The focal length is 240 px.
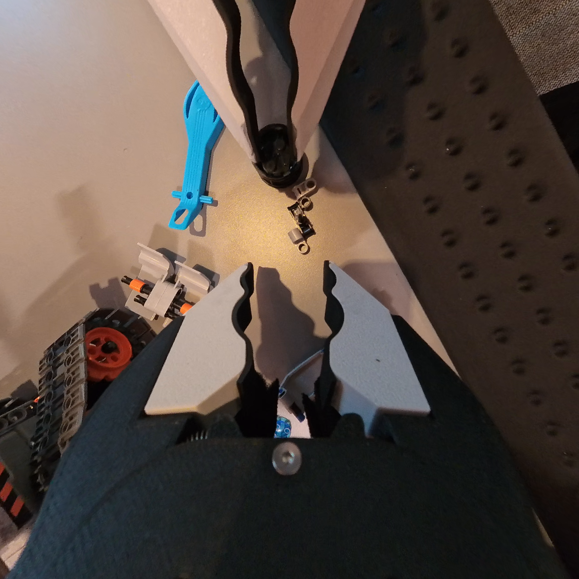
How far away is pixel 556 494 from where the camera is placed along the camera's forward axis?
14.9 centimetres

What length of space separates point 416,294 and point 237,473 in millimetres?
148

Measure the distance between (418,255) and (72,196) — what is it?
242 mm

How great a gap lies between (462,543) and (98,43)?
0.29m

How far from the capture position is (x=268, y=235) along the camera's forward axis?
6.57 inches

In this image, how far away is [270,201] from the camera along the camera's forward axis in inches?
6.47

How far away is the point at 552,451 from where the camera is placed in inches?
5.71

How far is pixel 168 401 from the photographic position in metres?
0.06

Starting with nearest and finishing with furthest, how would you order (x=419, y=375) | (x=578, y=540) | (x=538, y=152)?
1. (x=419, y=375)
2. (x=538, y=152)
3. (x=578, y=540)

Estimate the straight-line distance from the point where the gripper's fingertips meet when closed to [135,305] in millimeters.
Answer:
118

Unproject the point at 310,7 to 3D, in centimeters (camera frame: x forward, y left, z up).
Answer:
(7.1, -0.6, 8.2)

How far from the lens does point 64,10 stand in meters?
0.16

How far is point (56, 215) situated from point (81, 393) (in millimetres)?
141

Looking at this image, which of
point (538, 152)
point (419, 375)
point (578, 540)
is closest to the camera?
point (419, 375)

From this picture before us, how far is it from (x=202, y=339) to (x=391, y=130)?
147 mm

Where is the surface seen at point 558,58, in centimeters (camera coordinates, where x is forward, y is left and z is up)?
(76.9, -85.2, 73.0)

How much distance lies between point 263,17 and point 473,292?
0.21 metres

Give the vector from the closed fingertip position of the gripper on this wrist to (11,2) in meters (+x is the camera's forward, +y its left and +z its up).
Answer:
(0.014, 0.190, 0.180)

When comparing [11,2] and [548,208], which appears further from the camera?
[11,2]

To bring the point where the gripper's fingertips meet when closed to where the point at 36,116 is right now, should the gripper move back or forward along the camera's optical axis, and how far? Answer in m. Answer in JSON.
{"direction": "forward", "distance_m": 0.022}

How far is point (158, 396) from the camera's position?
65 millimetres

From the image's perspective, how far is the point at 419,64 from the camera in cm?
13.0

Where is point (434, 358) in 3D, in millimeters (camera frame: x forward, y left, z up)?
(75, -45, -21)

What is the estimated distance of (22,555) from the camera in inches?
1.62

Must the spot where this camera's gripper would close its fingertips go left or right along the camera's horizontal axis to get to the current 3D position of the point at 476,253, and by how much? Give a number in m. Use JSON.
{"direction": "right", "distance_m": 0.106}

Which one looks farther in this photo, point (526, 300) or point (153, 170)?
point (153, 170)
